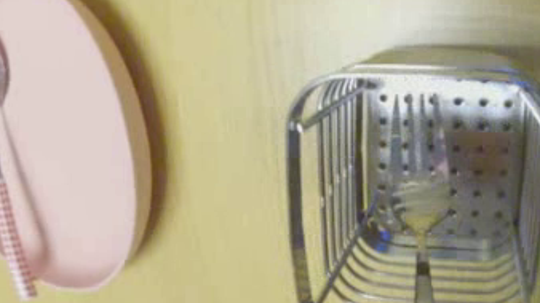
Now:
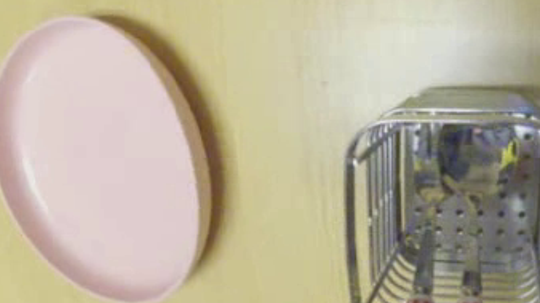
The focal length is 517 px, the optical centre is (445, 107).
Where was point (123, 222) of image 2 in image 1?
[64, 202]
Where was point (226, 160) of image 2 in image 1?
[169, 135]
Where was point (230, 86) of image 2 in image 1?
[174, 52]
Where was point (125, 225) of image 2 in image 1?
[66, 206]
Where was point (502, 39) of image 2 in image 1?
[478, 1]
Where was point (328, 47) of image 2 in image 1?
[281, 7]
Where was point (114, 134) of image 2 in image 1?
[53, 106]
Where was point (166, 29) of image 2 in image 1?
out of view
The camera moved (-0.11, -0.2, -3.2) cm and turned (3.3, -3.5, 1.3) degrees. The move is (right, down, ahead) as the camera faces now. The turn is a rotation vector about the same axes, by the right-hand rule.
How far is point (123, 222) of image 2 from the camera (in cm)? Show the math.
Match in image 1: (64, 202)
Lens distortion: too large to triangulate
Depth ≈ 29.1 cm
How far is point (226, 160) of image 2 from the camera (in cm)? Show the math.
Match in image 1: (169, 135)
Lens distortion: too large to triangulate
Depth ≈ 28.4 cm
